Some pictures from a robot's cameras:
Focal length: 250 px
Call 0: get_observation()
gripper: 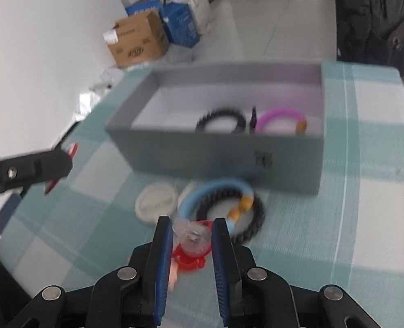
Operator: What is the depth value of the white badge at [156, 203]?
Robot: 216 mm
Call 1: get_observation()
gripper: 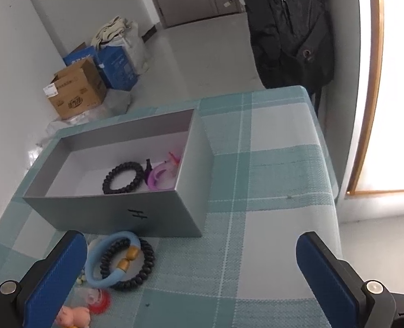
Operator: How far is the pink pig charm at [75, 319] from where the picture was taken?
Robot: 155 mm
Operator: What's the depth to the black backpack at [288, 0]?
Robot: 337 mm
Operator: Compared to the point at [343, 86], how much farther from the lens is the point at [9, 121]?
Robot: 521 mm
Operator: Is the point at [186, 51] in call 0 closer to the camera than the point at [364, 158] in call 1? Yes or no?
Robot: No
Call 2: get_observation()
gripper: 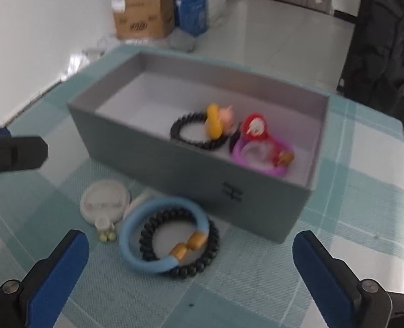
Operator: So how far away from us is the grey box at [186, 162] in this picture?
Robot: 143 mm
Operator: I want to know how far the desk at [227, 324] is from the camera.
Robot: 126 mm
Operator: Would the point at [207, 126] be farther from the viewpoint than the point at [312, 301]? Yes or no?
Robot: Yes
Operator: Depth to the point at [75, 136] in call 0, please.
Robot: 332 mm
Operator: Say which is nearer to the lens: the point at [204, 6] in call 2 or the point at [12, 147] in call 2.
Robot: The point at [12, 147] in call 2
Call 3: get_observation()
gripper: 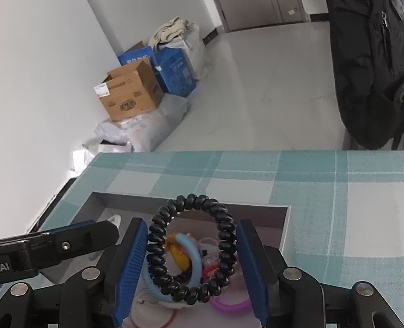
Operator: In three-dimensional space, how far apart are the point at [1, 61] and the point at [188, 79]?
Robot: 1028 mm
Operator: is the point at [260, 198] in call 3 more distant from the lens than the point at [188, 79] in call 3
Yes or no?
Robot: No
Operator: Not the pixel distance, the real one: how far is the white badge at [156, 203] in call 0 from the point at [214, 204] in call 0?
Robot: 53 mm
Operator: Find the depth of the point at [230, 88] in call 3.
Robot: 1350 mm
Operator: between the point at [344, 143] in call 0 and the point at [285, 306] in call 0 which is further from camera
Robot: The point at [344, 143] in call 0
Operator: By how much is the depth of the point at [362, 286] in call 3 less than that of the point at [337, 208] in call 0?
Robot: 103 mm
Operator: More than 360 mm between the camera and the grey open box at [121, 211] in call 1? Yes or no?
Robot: No
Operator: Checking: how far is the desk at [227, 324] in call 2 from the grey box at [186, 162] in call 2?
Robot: 100 mm
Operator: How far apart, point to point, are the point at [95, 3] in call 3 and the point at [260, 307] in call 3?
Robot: 1523 mm
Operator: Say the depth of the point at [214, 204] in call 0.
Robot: 199 mm
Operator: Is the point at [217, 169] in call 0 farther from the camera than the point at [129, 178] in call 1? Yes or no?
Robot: No
